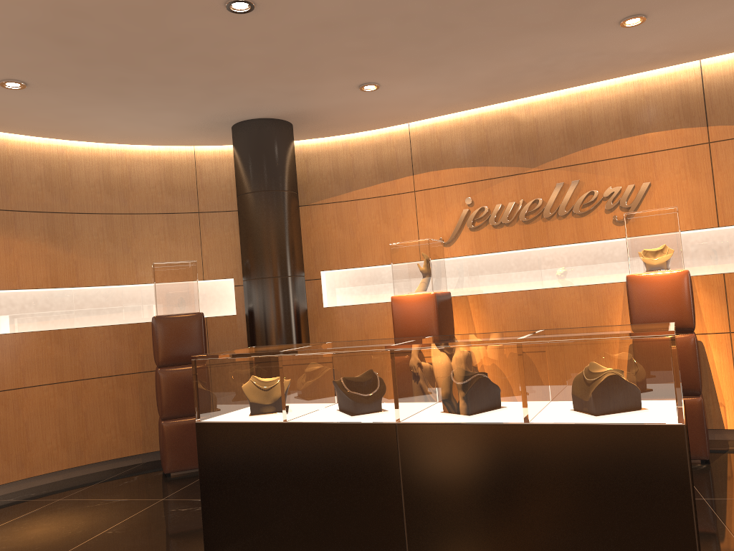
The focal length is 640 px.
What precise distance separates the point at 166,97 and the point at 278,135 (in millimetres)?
1183

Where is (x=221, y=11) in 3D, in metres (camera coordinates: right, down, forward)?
(-0.90, -1.63, 3.93)

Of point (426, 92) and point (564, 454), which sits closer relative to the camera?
point (564, 454)

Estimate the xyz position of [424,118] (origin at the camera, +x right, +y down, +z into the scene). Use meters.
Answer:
(0.60, -1.63, 6.58)

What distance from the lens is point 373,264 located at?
694cm

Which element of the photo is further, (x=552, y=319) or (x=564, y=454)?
(x=552, y=319)

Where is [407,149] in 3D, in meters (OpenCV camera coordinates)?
(0.43, -1.35, 6.82)

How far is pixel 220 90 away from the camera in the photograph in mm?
5296

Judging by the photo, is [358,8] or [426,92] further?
[426,92]

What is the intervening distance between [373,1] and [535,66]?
1.95m

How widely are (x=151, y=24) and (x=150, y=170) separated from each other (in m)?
2.99

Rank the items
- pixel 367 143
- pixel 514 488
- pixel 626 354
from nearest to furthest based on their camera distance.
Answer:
1. pixel 626 354
2. pixel 514 488
3. pixel 367 143

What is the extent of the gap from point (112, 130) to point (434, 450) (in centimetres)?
475

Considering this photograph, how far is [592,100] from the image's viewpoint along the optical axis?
6004 millimetres

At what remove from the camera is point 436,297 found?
584cm

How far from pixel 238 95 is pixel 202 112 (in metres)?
0.55

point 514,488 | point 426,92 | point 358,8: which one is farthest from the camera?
point 426,92

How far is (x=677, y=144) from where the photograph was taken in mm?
5686

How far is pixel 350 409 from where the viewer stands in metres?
3.18

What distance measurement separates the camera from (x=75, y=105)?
5.35m

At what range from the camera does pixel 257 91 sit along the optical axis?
17.7 ft

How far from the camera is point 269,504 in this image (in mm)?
3383

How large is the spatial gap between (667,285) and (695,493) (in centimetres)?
157
